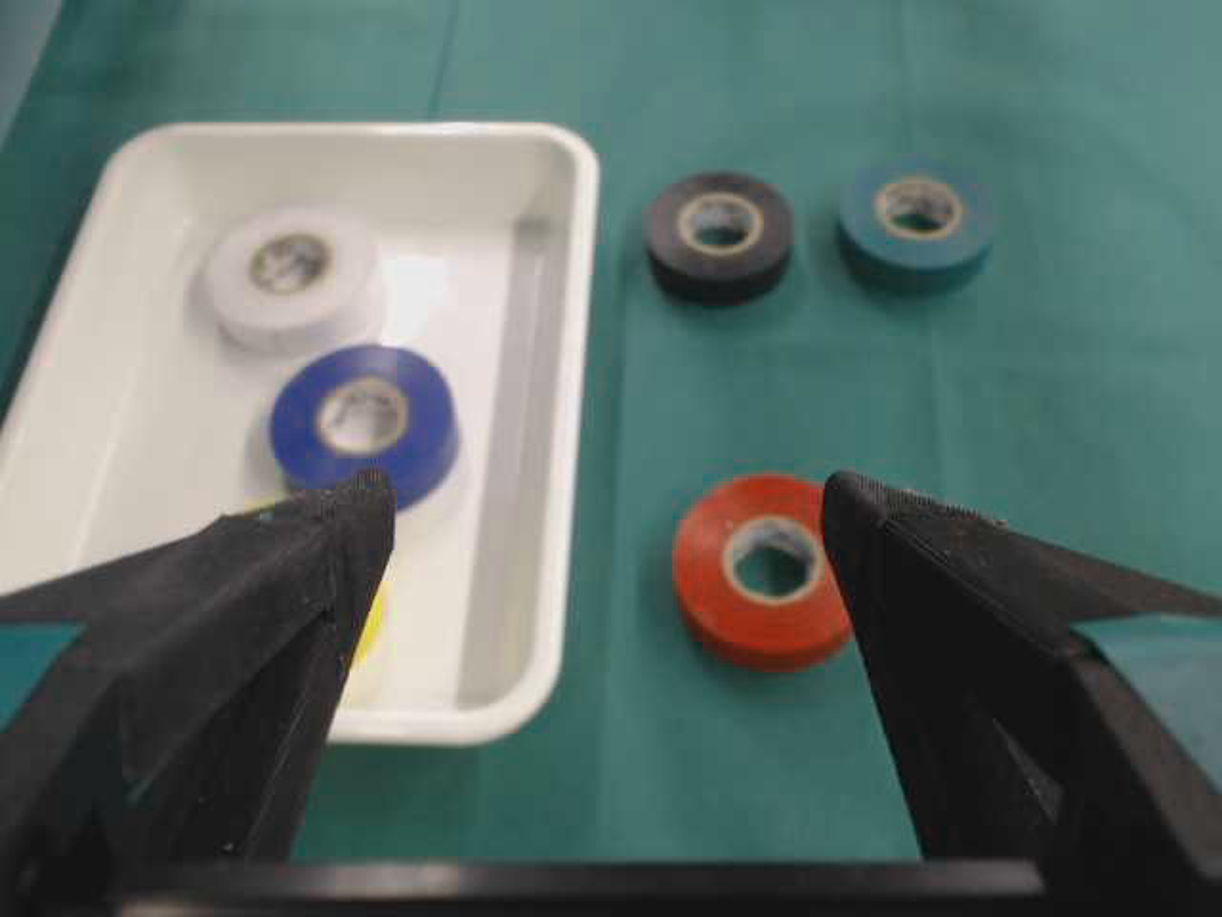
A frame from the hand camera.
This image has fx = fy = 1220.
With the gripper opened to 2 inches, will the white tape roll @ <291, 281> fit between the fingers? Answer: No.
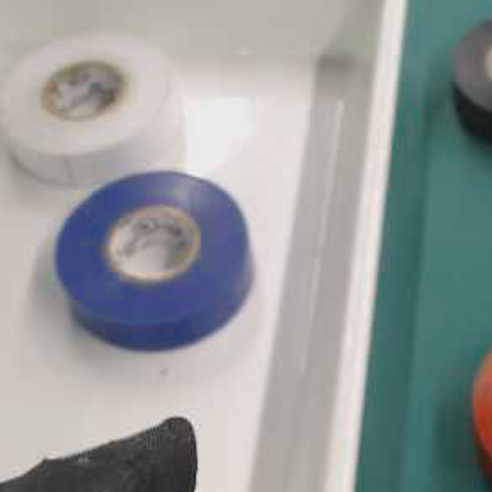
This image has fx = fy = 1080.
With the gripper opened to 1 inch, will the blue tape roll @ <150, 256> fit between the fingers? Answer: No.
